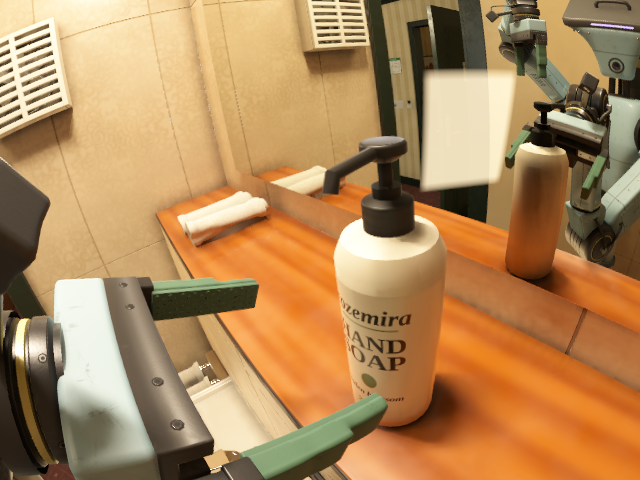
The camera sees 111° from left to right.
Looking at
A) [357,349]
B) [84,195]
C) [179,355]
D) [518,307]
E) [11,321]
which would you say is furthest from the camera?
[179,355]

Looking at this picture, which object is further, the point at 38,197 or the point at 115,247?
the point at 115,247

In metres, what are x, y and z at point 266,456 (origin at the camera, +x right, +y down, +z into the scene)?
(-0.019, 0.076, 0.098)

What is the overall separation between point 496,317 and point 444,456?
6.60 inches

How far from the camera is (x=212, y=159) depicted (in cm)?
85.7

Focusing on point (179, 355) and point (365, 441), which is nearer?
point (365, 441)

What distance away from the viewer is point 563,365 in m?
0.233

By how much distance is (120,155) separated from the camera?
70.6cm

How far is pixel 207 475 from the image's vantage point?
0.084m

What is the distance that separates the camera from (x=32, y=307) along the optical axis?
2.077 feet

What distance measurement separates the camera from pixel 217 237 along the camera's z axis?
58.9 cm

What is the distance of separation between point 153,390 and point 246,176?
2.291 feet

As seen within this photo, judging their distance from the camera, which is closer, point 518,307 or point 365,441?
point 365,441

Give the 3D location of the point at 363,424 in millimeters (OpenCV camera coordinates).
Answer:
(19, 81, 128)

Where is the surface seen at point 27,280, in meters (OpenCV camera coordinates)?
(-0.776, 0.107, 0.628)

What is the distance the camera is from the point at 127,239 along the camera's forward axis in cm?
78.0

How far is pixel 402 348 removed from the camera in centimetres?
18.0

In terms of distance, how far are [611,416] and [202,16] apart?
0.973 metres

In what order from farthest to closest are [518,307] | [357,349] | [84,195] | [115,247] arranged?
[115,247]
[84,195]
[518,307]
[357,349]

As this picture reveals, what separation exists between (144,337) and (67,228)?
0.797m

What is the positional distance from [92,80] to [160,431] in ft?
2.780

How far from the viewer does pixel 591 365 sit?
219 mm

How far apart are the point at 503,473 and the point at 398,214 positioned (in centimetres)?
20.3
